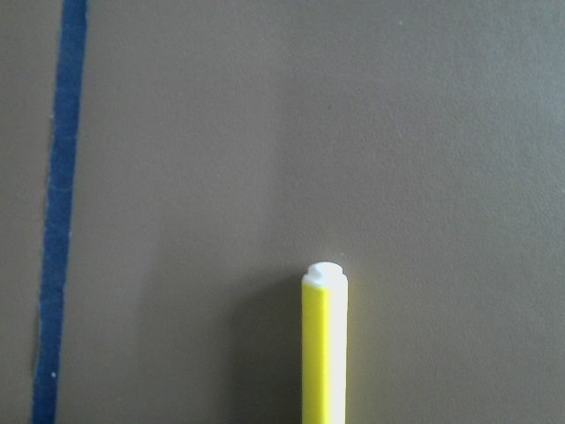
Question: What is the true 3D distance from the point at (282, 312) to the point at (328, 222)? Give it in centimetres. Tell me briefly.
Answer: About 3.9 centimeters apart.

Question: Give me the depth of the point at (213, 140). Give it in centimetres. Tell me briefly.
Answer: It's roughly 15.0 centimeters from the lens.

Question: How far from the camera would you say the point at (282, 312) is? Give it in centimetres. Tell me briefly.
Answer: Somewhere near 15.5 centimeters.

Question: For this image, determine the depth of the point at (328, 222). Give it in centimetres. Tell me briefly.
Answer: I'd estimate 15.1 centimeters.

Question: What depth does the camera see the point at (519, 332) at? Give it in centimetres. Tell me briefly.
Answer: That's 15.2 centimeters.

